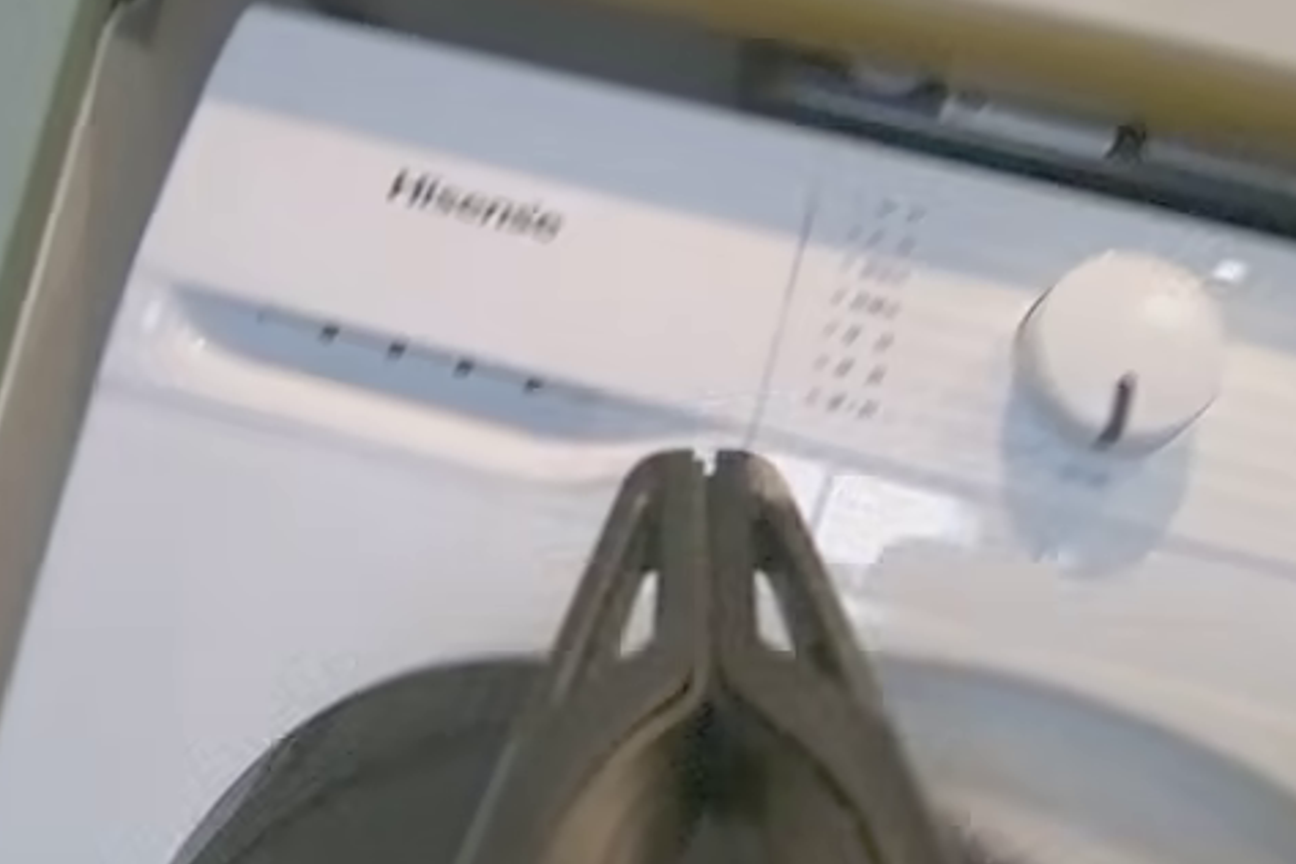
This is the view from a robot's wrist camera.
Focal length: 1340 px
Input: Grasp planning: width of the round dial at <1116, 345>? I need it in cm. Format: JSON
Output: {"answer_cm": 5.5}
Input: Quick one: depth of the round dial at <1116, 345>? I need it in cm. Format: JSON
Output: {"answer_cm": 35.7}
